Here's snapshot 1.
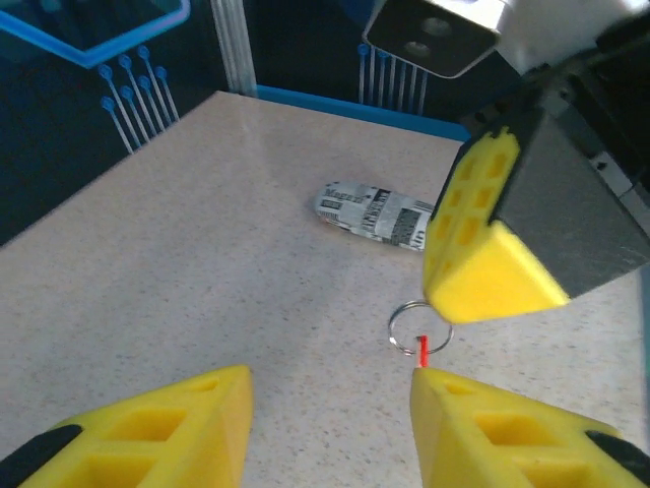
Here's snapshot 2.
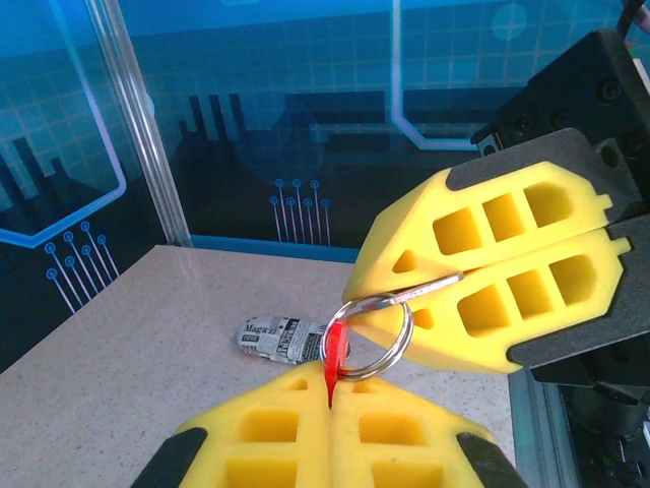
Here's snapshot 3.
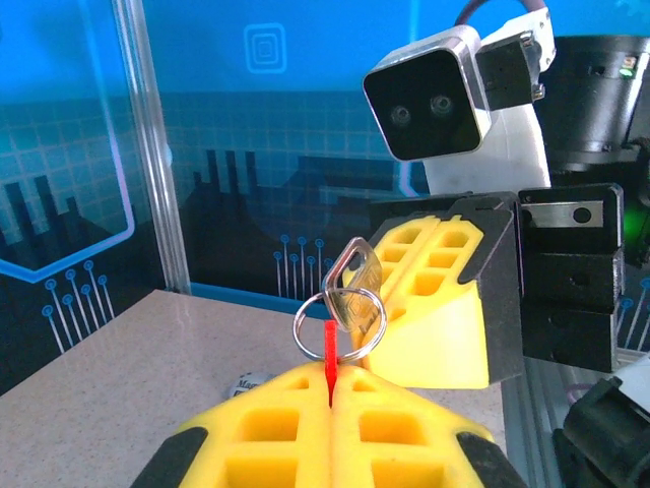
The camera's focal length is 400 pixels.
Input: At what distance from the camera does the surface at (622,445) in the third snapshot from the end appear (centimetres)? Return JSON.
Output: {"estimate_cm": 6.0}
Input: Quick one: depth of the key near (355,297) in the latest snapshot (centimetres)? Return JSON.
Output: {"estimate_cm": 11.1}
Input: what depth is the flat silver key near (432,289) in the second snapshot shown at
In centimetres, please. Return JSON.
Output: {"estimate_cm": 8.9}
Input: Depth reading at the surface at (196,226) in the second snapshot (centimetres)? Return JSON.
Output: {"estimate_cm": 90.3}
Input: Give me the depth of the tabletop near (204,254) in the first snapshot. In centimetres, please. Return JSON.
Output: {"estimate_cm": 47.0}
